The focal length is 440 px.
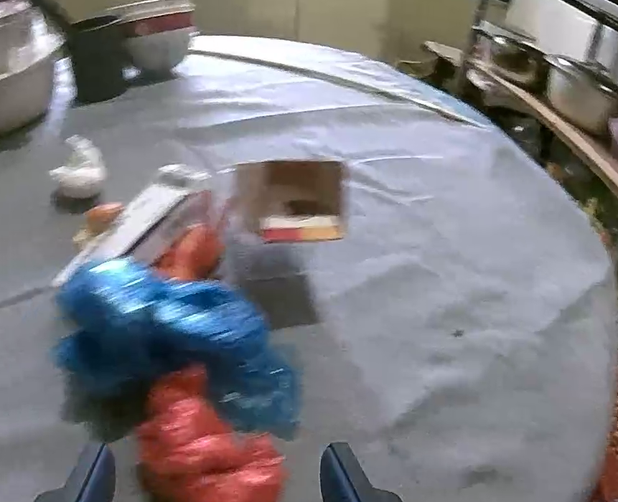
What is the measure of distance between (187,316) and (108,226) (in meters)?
0.12

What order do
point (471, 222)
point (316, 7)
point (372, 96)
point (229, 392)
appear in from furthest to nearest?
point (316, 7) > point (372, 96) > point (471, 222) > point (229, 392)

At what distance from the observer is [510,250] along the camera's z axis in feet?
1.24

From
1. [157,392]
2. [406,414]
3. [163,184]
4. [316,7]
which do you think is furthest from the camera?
[316,7]

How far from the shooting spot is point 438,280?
32.8 centimetres

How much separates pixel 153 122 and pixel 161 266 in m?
0.26

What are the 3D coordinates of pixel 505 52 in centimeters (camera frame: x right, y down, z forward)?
(49.5, -49.6, 92.5)

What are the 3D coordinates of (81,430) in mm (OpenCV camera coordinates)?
(-119, 93, 196)

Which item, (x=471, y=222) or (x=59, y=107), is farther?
(x=59, y=107)

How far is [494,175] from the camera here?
48.2cm

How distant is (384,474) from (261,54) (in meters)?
0.64

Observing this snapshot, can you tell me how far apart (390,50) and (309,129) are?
1.35 meters

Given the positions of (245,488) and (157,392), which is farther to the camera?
(157,392)

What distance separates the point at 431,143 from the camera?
1.655 feet

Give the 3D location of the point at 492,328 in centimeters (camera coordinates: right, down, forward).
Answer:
(13.6, 5.0, 30.2)

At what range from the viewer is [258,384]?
222mm

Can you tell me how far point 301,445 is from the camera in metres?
0.21

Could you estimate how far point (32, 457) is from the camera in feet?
0.58

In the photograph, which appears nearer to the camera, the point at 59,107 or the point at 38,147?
the point at 38,147

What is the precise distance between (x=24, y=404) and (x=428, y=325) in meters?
0.26

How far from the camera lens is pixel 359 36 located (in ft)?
5.08

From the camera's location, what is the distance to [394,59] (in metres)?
1.64

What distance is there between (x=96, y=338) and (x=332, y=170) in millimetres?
158
